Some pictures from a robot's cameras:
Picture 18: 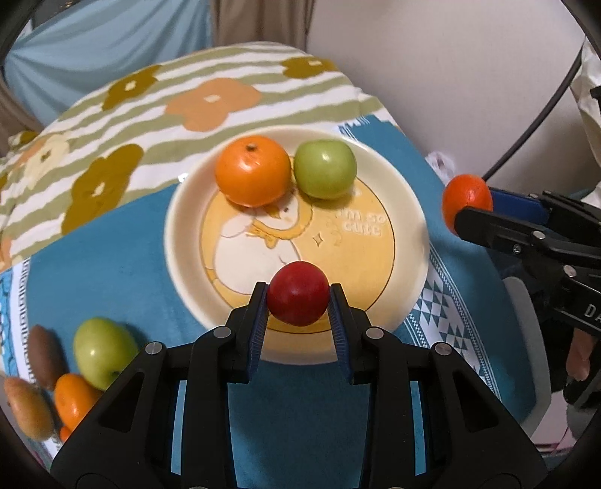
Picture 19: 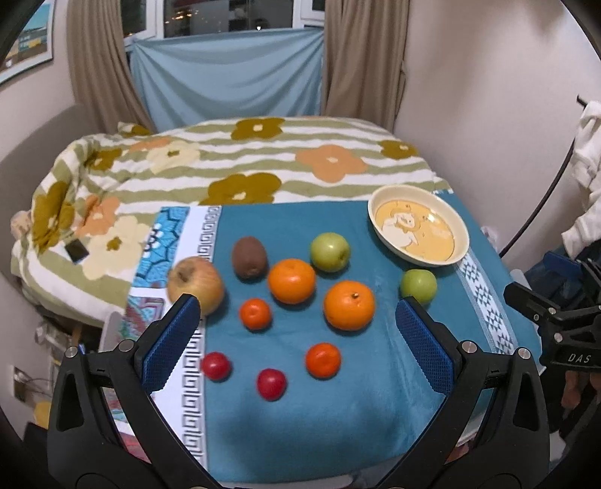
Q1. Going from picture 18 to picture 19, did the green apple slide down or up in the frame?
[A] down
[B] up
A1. [A] down

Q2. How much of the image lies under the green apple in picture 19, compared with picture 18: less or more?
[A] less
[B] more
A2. [A] less

